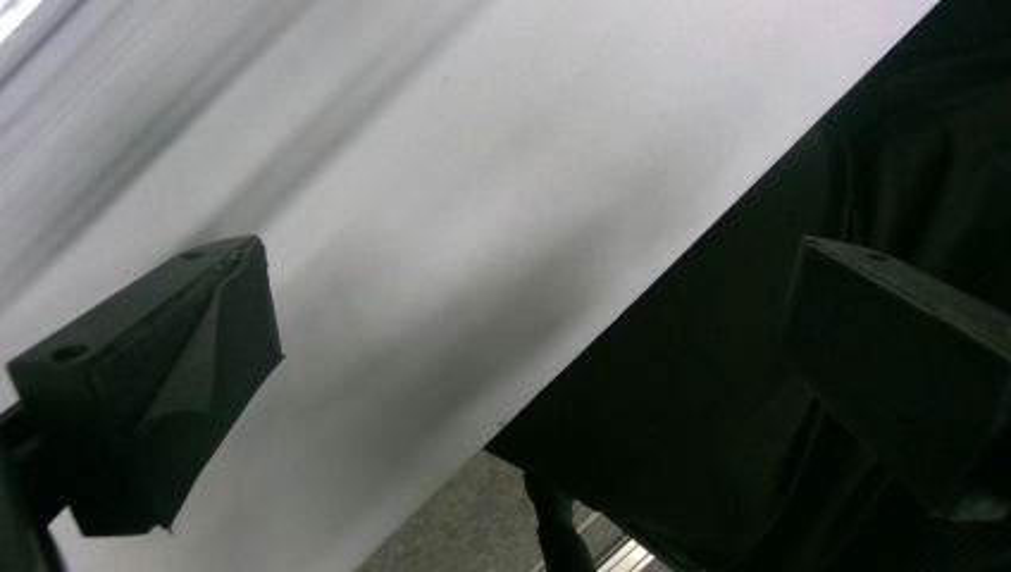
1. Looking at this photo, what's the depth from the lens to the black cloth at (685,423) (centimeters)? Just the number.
22.3
